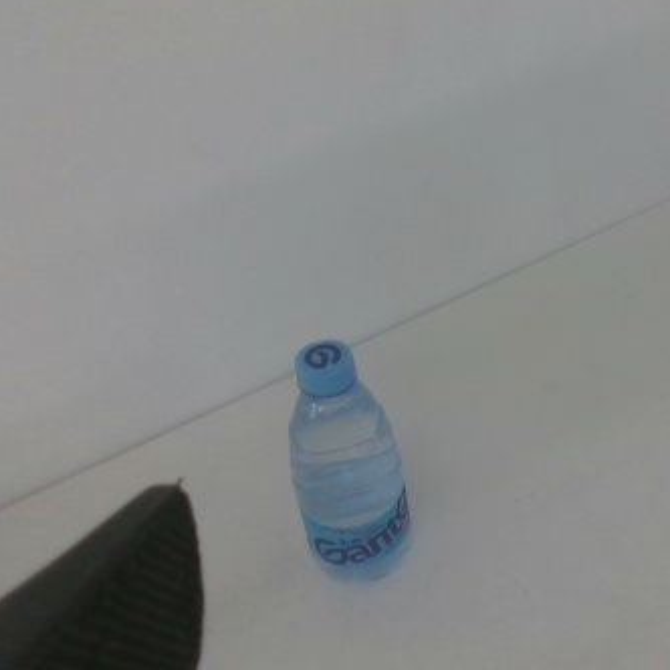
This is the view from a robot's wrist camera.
I need to move sideways to line up with the bottle near 344,459, and the move is sixty-two millimetres left.
Along where the gripper points, the separation between its tips and the bottle near 344,459 is three hundred thirty-four millimetres.
